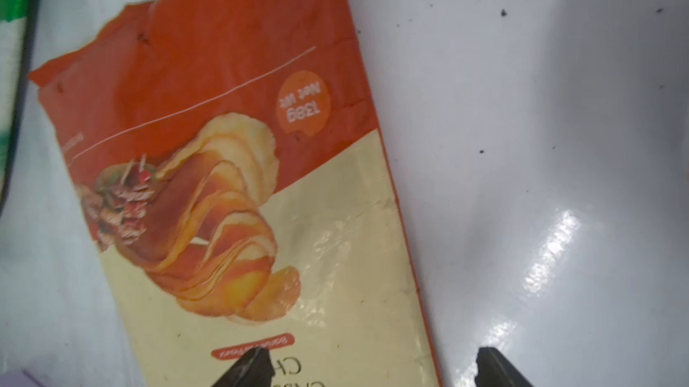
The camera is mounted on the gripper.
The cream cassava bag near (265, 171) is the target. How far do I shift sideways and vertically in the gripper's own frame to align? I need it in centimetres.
Shift 5.4 cm left and 4.0 cm up.

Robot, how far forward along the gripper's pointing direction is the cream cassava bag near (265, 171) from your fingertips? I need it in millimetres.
Roughly 67 mm ahead of the tips.

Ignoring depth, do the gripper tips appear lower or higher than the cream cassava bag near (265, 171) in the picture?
In the picture, the gripper tips appear lower than the cream cassava bag near (265, 171).

